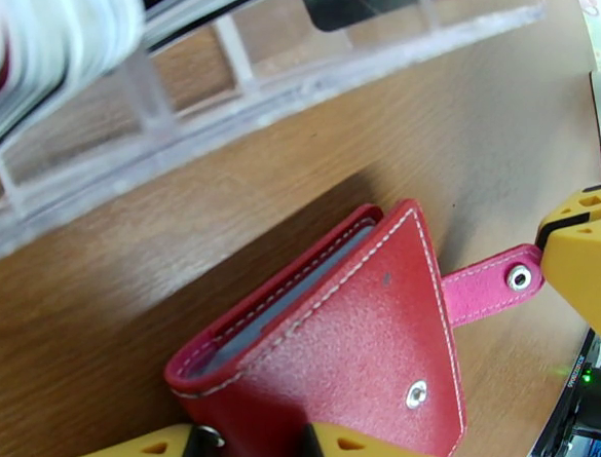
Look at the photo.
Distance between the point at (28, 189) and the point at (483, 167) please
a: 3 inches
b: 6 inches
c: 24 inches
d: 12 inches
b
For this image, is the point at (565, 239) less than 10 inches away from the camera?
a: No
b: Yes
b
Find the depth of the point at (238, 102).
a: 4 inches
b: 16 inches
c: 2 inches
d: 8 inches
a
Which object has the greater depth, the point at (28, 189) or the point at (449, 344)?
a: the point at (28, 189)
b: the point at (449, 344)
b
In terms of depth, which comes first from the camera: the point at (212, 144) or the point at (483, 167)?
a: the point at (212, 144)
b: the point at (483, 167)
a
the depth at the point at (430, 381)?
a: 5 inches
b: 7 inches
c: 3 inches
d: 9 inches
a
